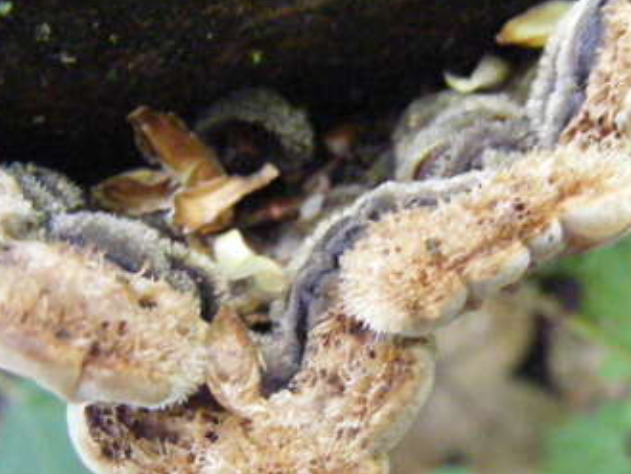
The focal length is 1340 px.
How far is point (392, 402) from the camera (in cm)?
13.1
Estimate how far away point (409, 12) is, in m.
0.145
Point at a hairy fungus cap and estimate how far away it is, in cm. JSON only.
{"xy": [261, 432], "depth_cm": 13.1}
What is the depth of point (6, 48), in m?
0.134
